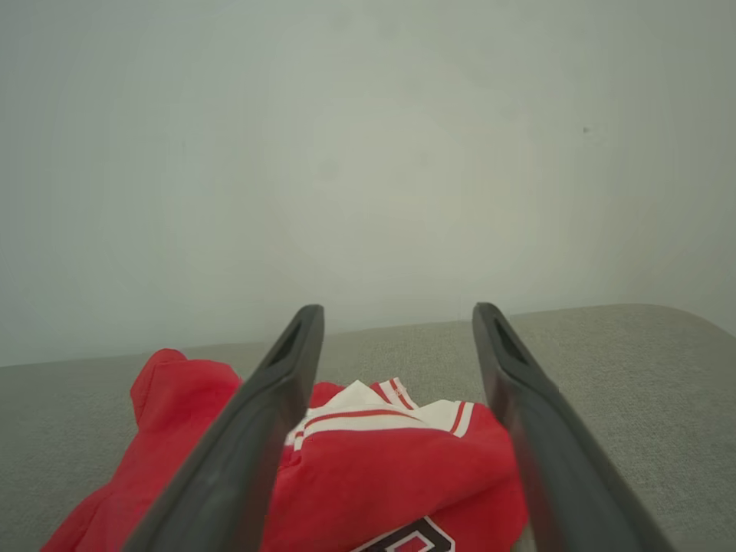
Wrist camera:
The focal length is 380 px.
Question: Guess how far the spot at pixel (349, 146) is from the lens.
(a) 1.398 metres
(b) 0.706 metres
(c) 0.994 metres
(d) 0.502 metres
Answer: (d)

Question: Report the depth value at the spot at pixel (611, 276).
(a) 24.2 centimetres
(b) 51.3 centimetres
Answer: (b)

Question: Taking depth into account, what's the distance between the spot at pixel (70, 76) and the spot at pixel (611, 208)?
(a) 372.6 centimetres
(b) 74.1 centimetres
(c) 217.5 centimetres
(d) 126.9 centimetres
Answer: (b)

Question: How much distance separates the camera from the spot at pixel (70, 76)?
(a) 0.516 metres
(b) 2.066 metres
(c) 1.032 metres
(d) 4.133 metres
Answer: (a)

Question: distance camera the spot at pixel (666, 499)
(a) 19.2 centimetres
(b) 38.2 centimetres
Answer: (a)

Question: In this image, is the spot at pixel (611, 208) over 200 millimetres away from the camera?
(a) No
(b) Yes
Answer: (b)

